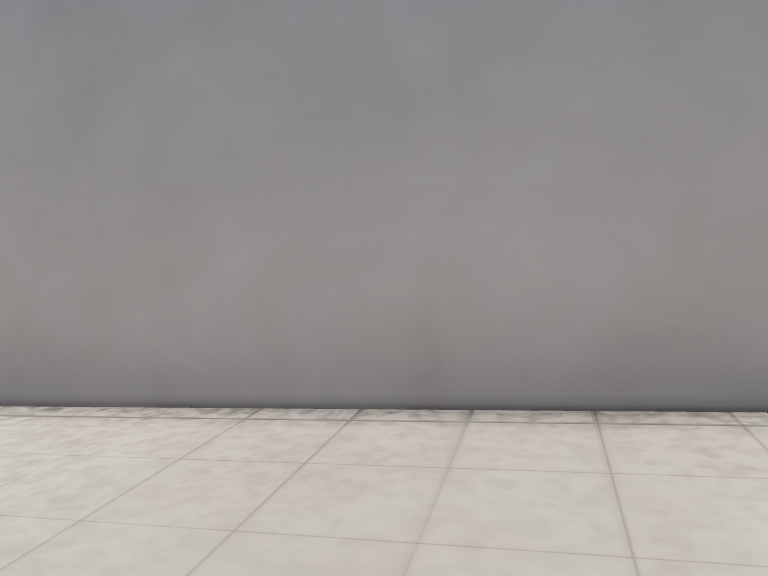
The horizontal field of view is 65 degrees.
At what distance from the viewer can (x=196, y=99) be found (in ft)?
5.575

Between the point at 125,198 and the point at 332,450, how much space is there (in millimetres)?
1002

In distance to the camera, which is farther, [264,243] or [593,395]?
[264,243]

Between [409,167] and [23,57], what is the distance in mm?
1247

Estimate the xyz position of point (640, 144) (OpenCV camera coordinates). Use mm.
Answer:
(598, -334, 1416)

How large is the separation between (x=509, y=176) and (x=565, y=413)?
1.966 feet

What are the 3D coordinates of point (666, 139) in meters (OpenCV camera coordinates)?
(0.651, -0.342, 1.401)

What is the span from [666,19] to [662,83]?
0.141 metres

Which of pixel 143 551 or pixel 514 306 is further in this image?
pixel 514 306

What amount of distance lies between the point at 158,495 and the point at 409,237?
83.7 centimetres

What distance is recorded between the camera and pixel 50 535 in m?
1.009

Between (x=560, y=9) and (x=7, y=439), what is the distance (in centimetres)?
176.1

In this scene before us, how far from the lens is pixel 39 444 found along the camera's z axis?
1528mm

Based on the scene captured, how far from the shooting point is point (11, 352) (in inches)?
76.59

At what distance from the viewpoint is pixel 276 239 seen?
1.674 meters

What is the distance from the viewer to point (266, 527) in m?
0.986

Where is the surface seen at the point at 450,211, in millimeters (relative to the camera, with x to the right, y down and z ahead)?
(169, -194, 1544)

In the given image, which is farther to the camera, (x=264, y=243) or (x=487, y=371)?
(x=264, y=243)

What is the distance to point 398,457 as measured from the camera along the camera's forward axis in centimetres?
126.6

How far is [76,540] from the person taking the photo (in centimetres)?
98.5

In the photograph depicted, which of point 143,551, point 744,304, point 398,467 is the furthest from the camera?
point 744,304

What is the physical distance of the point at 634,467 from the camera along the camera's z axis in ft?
3.712

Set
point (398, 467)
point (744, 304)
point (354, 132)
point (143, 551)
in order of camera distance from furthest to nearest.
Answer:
point (354, 132), point (744, 304), point (398, 467), point (143, 551)
